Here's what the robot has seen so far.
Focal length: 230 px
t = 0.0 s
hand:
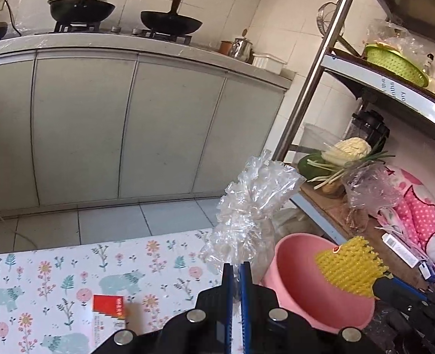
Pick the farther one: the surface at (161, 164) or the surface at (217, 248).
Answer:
surface at (161, 164)
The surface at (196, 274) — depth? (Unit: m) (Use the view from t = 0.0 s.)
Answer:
0.333
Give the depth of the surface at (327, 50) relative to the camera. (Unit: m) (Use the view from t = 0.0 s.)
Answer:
0.546
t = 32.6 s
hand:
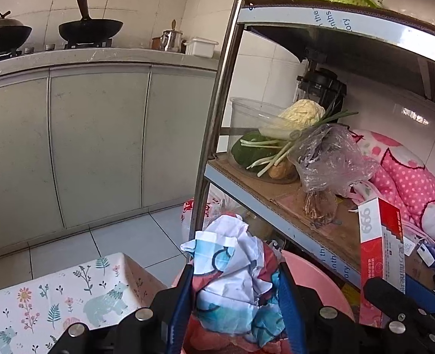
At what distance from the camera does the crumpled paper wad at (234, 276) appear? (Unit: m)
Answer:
0.095
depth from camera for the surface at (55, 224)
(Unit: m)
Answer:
0.823
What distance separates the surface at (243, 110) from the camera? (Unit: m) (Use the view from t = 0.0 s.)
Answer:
1.125
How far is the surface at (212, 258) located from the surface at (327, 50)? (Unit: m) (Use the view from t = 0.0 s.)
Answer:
0.658
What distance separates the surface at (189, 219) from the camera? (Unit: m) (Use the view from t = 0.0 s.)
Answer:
1.189
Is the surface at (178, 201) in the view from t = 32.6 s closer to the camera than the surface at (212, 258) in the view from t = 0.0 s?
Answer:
no
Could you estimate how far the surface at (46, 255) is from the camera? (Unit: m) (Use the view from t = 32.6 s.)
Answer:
0.777
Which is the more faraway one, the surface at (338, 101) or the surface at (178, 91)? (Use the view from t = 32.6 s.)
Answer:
surface at (178, 91)
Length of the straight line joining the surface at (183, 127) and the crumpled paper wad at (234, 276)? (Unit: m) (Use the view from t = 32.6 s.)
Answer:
1.014
